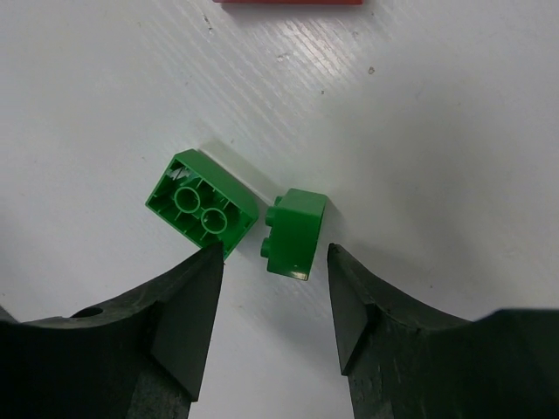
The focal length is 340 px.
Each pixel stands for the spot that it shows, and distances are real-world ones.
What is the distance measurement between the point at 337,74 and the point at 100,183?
0.140 metres

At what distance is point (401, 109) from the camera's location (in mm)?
150

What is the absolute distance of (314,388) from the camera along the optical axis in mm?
208

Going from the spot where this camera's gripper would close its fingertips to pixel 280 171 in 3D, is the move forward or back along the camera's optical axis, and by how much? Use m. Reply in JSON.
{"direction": "forward", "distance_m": 0.020}

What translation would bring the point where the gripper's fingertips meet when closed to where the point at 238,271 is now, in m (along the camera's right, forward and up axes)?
(-0.021, 0.042, -0.017)

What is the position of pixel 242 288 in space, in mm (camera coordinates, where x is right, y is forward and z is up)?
(-25, 194, -46)

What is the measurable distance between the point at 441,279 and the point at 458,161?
0.060m

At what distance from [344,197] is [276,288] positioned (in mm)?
64

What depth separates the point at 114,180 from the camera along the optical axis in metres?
0.188

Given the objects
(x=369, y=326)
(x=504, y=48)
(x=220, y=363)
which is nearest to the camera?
(x=369, y=326)

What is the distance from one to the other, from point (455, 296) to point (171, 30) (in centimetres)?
18.9

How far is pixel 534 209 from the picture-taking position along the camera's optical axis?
0.501 ft

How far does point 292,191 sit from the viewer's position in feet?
0.542

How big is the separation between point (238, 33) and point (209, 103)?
0.034 m

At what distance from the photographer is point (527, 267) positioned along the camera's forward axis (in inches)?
6.36

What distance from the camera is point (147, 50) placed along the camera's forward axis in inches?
6.38

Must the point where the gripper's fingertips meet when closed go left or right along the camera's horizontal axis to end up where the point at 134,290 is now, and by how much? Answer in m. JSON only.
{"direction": "left", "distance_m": 0.036}

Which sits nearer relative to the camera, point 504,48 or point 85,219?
point 504,48

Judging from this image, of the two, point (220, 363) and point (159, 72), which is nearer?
point (159, 72)

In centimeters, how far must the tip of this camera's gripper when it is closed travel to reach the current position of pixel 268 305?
5.9

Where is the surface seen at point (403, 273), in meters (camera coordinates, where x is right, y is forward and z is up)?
(0.059, 0.174, -0.034)

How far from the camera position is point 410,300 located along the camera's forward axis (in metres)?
0.086

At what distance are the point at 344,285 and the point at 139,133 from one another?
5.26 inches

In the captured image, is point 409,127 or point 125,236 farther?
point 125,236

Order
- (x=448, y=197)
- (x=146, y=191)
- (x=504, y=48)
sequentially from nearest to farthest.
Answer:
1. (x=504, y=48)
2. (x=448, y=197)
3. (x=146, y=191)

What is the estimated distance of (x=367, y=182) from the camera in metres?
0.163

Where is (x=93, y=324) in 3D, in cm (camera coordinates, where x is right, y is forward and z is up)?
(-3.4, 6.0, -2.1)
